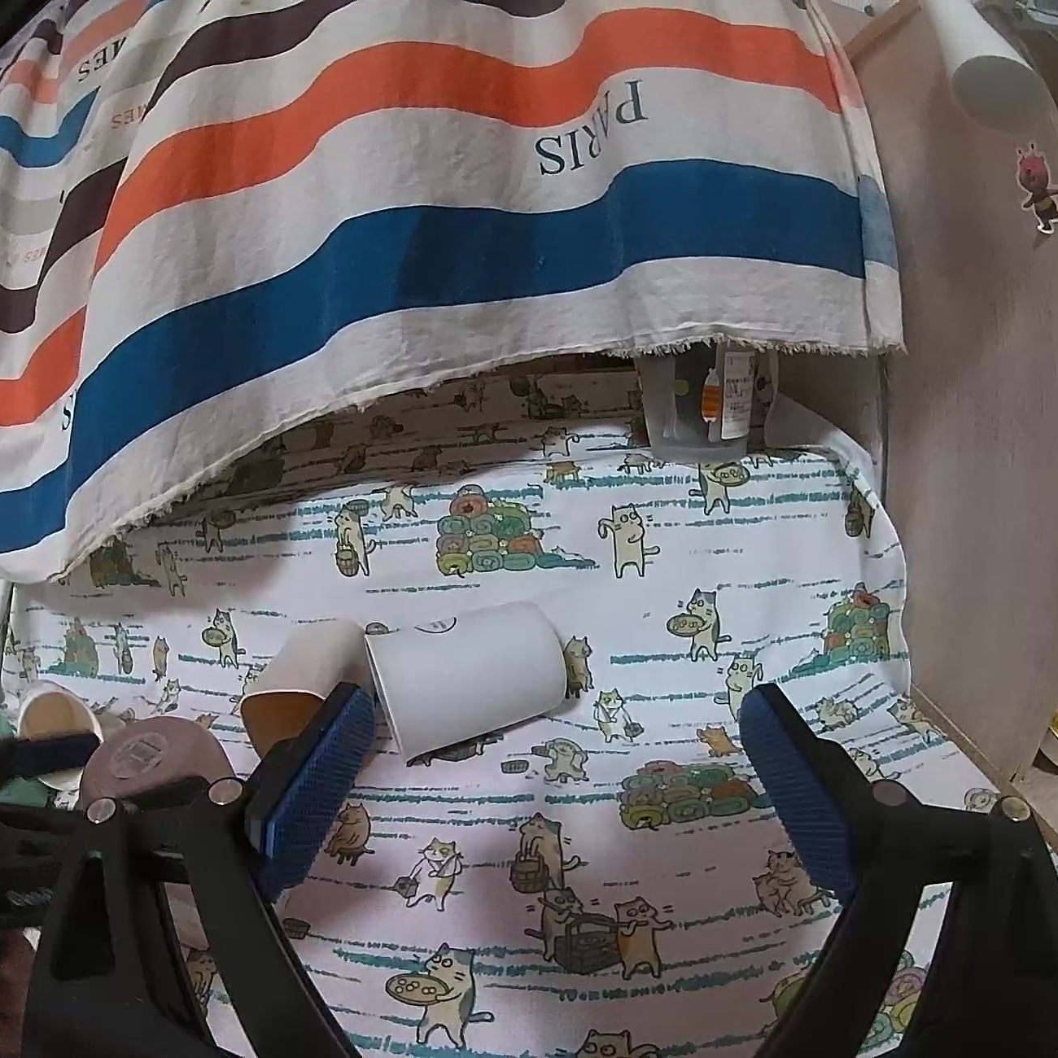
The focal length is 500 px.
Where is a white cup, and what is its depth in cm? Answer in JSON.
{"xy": [452, 681], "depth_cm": 27.0}
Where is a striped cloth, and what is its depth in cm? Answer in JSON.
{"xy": [347, 203], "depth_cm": 22.0}
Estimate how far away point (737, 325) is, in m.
0.25
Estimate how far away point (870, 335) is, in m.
0.26
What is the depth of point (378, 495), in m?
0.34
